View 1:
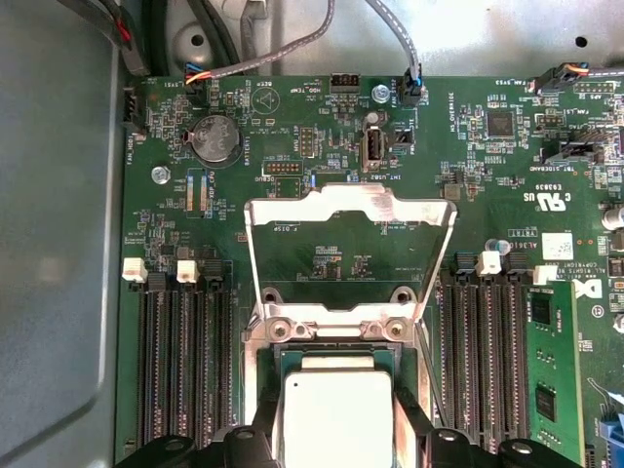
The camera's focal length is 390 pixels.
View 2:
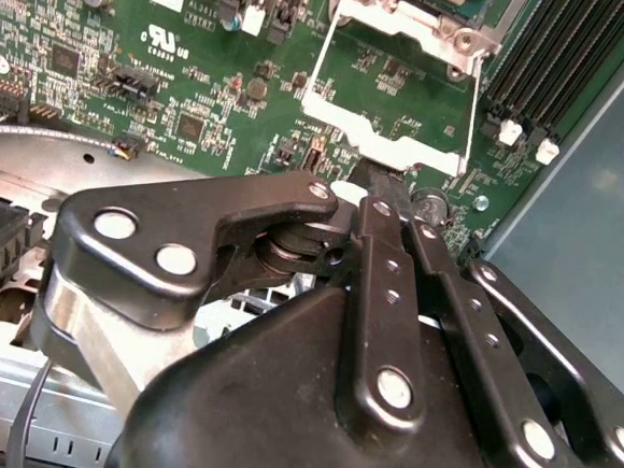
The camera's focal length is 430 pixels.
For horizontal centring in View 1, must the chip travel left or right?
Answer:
Left.
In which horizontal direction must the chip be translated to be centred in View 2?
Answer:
Right.
